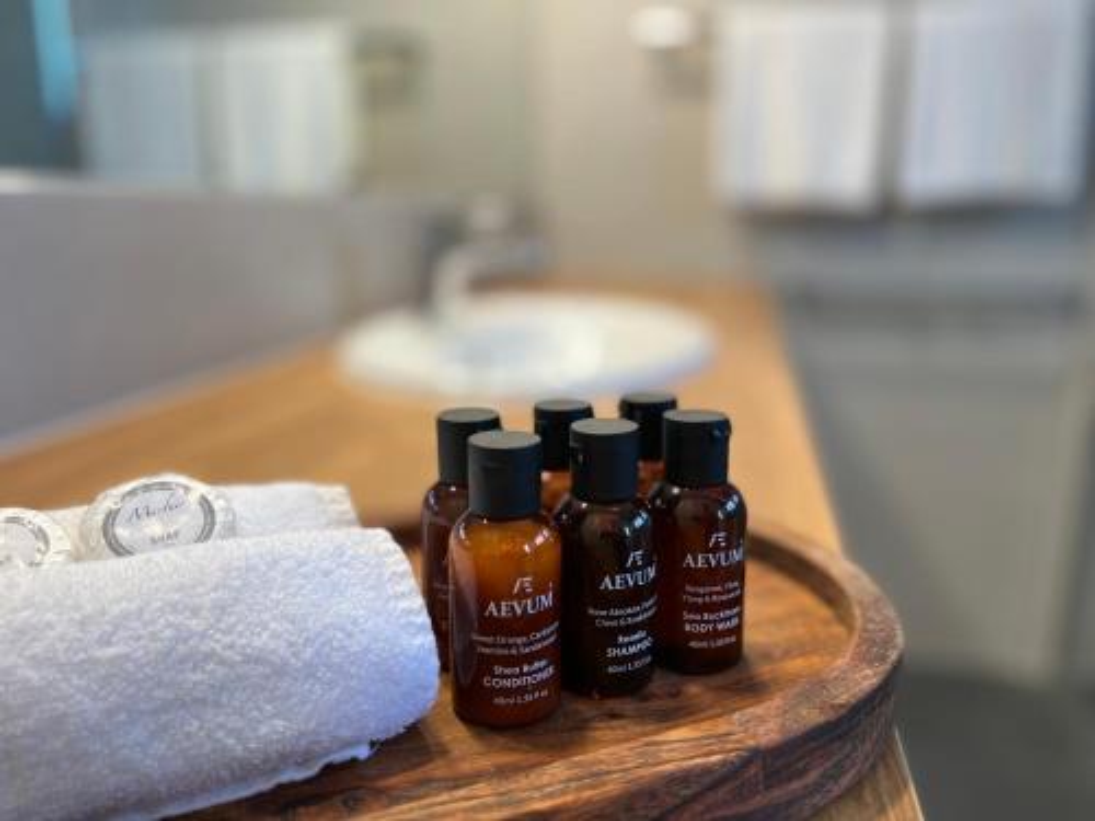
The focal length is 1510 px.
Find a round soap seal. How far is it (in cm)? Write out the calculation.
Location: (156, 517)
Opposite edges: (82, 526), (231, 506)
Apparent size = √((231 − 82)² + (526 − 506)²) = 150 px
Actual size ≈ 4.6 cm
Depth = focal length × actual size / apparent size = 1510 × 4.6 / 150 = 46.3 cm
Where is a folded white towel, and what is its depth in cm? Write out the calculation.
Location: (257, 511)
Opposite edges: (64, 528), (351, 502)
Apparent size = √((351 − 64)² + (528 − 502)²) = 288 px
Actual size ≈ 9.4 cm
Depth = focal length × actual size / apparent size = 1510 × 9.4 / 288 = 49.3 cm
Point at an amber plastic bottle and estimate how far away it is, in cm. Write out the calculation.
Location: (504, 587)
Opposite edges: (504, 432), (506, 725)
Apparent size = √((506 − 504)² + (725 − 432)²) = 293 px
Actual size ≈ 8.8 cm
Depth = focal length × actual size / apparent size = 1510 × 8.8 / 293 = 45.4 cm
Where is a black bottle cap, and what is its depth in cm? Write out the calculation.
Location: (504, 473)
Opposite edges: (504, 432), (504, 517)
Apparent size = 517 − 432 = 85 px
Actual size ≈ 2.5 cm
Depth = focal length × actual size / apparent size = 1510 × 2.5 / 85 = 44.4 cm
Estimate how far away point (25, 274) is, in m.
0.717
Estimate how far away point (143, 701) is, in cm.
40.4
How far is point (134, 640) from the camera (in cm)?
40.9
